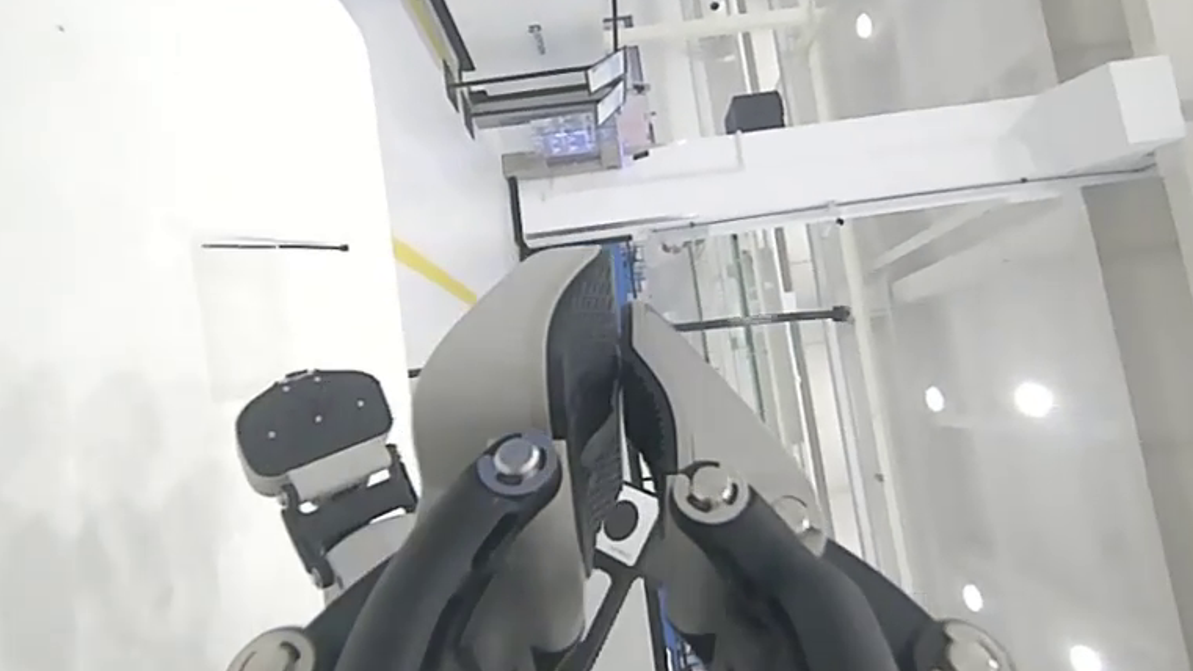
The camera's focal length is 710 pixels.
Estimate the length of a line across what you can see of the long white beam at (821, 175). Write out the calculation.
Real span ≈ 289.9 cm
Edge pixels: (523, 230), (1179, 110)
Span in pixels = sqrt((1179 - 523)^2 + (230 - 110)^2) = 667 px
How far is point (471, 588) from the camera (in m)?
0.079
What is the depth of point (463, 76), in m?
3.632
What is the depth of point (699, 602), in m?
0.090
